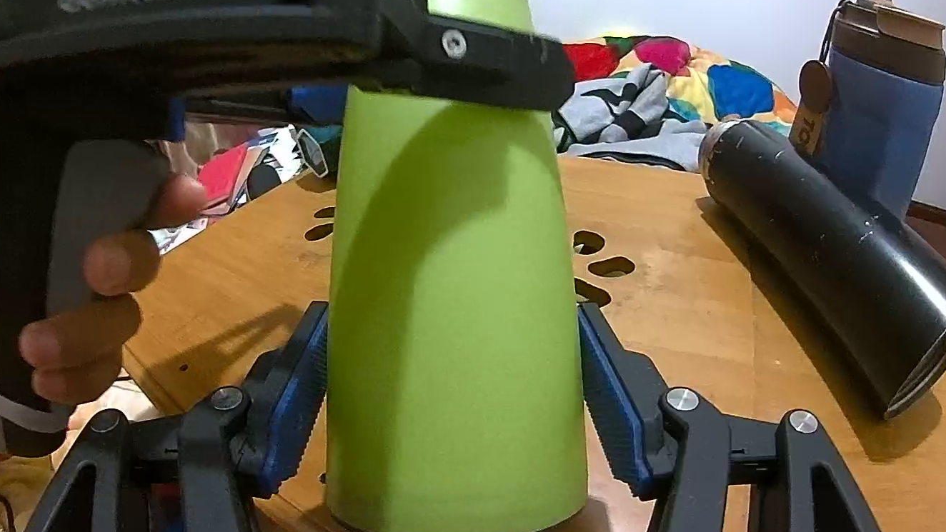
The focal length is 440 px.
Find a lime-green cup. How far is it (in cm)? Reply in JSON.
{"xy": [457, 439], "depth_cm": 7.5}
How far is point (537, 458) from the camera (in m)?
0.076
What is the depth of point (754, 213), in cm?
20.0
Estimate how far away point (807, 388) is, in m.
0.126
